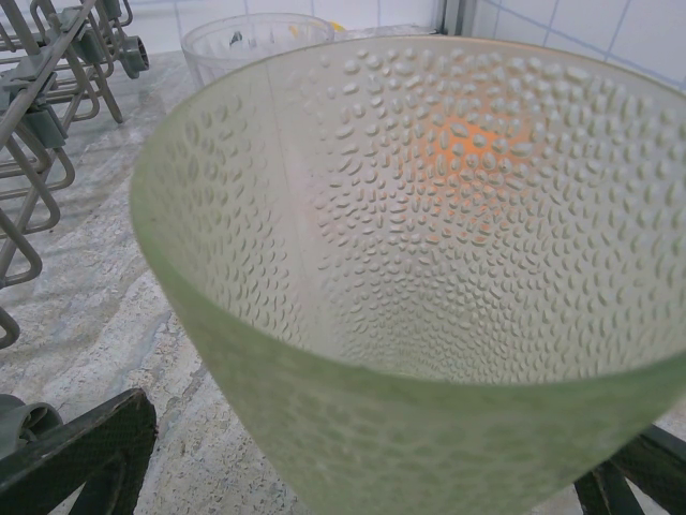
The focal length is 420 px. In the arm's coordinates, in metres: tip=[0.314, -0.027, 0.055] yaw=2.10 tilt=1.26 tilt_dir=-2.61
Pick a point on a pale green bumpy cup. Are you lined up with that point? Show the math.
Pale green bumpy cup: at (429, 215)
Spot straight below the gripper: (360, 487)
Gap right in the picture: about 0.024 m
Gap up in the picture: about 0.063 m
Picture right, in the arm's axes = (cos(yaw), sin(yaw)) = (cos(2.10), sin(2.10)) = (-0.505, 0.863)
Picture up, in the arm's axes = (-sin(yaw), cos(yaw)) = (-0.863, -0.505)
Move = gap right * picture right + gap up * picture up = 0.024 * (-0.505, 0.863) + 0.063 * (-0.863, -0.505) = (-0.066, -0.011) m
Target = tip + move = (0.314, -0.027) + (-0.066, -0.011) = (0.248, -0.038) m
Length of the move = sqrt((-0.066)^2 + (-0.011)^2) = 0.067 m
Lined up (within 0.02 m)? 0.067 >= 0.02, so no
